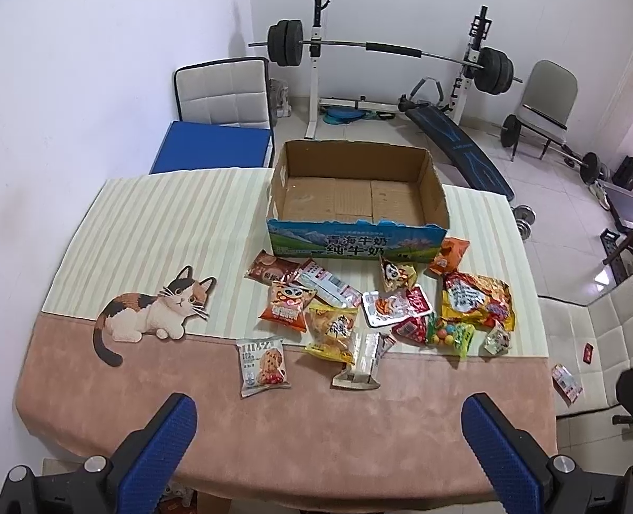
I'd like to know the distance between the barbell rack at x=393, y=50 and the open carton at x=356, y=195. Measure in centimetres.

166.5 centimeters

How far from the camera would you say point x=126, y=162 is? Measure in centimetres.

96.6 centimeters

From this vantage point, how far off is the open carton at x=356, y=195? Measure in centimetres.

80.1 centimeters

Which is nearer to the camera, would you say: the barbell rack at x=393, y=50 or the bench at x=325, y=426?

The bench

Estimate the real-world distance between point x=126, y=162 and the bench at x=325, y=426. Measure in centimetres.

104.8 centimeters

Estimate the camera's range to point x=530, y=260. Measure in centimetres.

167.6 centimeters

